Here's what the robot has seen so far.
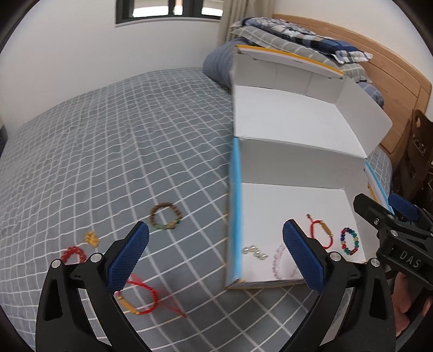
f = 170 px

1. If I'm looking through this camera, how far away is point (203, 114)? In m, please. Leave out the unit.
0.602
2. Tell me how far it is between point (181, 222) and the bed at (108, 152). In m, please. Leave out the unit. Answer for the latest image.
0.333
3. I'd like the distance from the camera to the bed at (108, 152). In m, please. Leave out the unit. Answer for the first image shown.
0.422
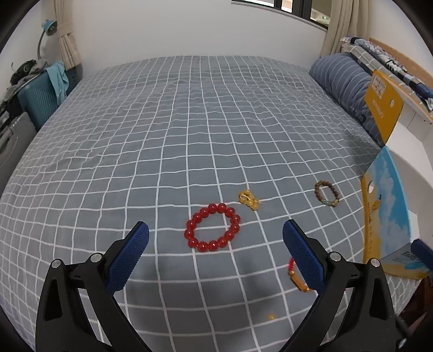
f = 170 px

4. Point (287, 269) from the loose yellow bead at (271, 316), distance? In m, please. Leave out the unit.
0.067
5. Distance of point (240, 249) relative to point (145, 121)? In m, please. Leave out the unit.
0.393
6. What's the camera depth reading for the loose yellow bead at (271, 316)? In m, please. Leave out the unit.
0.143
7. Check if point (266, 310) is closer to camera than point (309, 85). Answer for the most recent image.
Yes.
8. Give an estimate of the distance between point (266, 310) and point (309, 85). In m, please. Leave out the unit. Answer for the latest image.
0.992
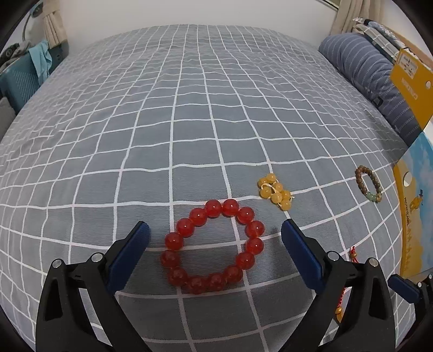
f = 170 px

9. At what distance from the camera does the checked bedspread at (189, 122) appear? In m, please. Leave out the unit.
0.194
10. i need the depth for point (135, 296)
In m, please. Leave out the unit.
0.085
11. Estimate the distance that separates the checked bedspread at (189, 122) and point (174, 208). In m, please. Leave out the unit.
0.113
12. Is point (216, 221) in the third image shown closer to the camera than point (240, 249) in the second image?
Yes.
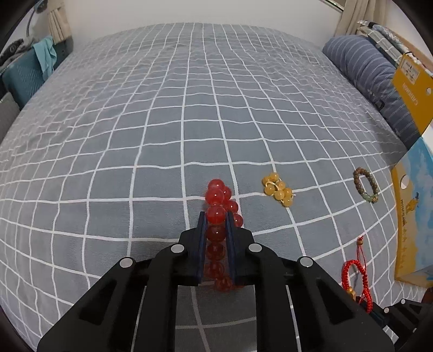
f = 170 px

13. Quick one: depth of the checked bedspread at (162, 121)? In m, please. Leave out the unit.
0.203
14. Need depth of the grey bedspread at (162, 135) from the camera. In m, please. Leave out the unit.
0.188
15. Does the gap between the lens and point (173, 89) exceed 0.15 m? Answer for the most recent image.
Yes.
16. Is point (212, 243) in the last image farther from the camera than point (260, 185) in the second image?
No.
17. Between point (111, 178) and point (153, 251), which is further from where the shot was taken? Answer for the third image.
point (111, 178)
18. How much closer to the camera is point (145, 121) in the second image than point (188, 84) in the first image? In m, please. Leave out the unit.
0.379
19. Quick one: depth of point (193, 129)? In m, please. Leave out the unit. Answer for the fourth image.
0.197
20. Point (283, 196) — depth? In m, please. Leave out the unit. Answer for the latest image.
0.151
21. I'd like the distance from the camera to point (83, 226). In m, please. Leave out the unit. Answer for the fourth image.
0.116
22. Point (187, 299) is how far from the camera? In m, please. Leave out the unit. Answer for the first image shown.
0.195
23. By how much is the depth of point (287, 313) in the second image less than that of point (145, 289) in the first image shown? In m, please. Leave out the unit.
0.050
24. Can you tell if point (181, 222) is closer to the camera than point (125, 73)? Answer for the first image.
Yes.
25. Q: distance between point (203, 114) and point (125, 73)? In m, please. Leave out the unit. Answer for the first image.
0.652
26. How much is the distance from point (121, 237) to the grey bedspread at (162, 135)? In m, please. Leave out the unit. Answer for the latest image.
0.123
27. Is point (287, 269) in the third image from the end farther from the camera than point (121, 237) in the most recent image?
Yes.
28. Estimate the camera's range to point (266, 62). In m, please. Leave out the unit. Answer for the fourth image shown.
0.409
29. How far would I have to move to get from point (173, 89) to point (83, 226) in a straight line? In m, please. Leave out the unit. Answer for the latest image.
0.252
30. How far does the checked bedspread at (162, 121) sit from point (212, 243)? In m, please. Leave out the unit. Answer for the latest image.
0.166
